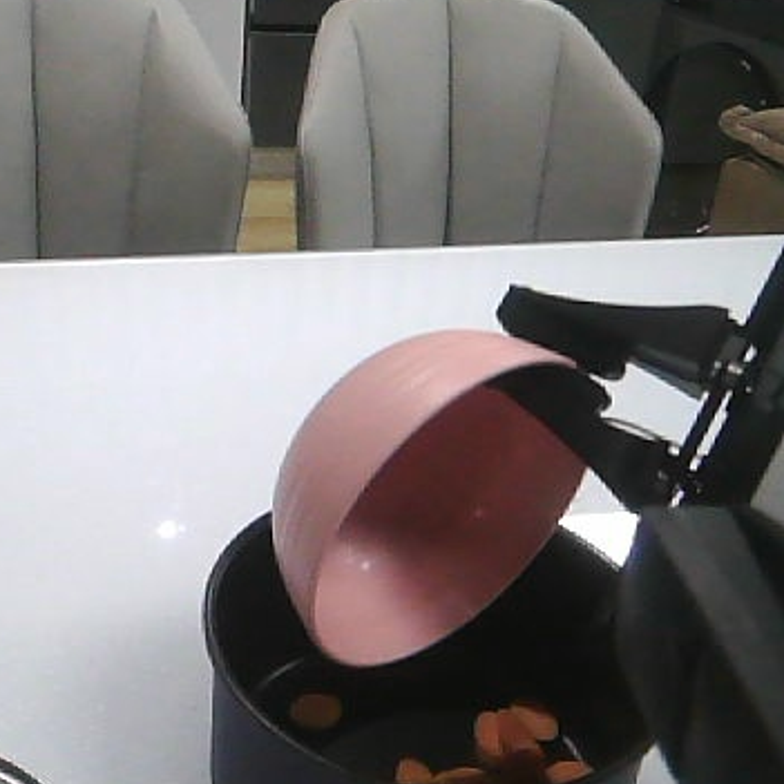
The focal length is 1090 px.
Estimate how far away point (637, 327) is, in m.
0.352
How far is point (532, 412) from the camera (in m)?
0.372
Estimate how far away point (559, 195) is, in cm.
143.3
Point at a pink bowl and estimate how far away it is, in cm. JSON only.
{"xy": [423, 488], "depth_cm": 42.9}
